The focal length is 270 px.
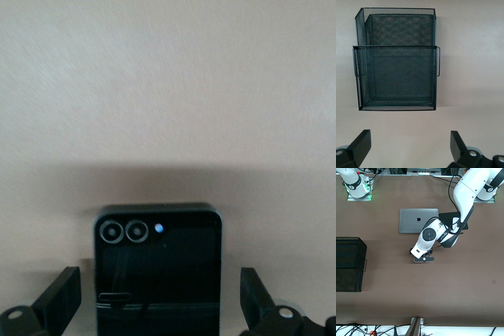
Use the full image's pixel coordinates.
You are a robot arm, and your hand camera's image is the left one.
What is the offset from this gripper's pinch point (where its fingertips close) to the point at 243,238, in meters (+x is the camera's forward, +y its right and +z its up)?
(0.006, 0.053, 0.019)

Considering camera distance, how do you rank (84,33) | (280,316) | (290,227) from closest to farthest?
(280,316) < (84,33) < (290,227)

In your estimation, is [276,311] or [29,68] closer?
[276,311]

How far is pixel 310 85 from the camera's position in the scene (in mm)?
162

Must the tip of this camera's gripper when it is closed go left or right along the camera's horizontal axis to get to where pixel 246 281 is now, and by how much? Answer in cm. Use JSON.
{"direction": "right", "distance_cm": 4.3}

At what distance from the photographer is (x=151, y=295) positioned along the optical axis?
151 mm

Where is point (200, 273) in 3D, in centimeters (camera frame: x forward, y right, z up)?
(15.2, 1.9, -6.0)

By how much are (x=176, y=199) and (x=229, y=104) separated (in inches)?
2.53

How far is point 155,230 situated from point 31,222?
7.1 centimetres

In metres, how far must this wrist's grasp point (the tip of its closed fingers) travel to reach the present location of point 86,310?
0.051

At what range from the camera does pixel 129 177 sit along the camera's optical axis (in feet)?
0.517

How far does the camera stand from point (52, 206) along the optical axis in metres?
0.156

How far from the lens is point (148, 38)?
0.489 ft

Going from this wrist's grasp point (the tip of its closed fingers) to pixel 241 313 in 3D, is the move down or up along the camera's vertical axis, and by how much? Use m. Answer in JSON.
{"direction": "down", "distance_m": 0.034}

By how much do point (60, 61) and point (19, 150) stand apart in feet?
0.174

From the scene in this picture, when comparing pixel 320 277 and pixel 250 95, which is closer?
pixel 250 95

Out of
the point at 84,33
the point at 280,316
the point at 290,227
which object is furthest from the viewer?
the point at 290,227

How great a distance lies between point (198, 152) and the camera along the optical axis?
16.0cm

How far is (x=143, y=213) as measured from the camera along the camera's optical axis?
0.483ft

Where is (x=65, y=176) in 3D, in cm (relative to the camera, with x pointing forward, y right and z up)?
(15.4, -5.7, -0.5)

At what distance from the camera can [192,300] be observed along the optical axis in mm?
153

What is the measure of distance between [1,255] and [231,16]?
0.620 feet

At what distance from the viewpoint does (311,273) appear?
17.8 centimetres

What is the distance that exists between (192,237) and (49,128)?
0.099 m

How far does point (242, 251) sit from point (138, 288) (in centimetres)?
6.9

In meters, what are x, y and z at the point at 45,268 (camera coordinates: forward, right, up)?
(0.160, -0.072, -0.059)
